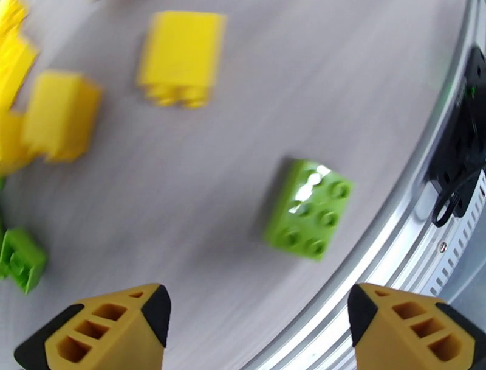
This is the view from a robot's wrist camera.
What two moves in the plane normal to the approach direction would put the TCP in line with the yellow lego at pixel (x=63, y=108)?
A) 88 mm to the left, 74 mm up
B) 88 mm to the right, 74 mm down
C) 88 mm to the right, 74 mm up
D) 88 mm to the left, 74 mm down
A

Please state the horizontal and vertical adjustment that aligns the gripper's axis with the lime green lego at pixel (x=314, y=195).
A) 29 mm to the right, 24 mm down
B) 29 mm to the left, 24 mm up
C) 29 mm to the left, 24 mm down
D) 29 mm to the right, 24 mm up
D

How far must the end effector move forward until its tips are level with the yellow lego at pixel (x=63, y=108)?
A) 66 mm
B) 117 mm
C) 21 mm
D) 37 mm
D

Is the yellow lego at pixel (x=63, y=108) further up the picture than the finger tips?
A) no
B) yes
B

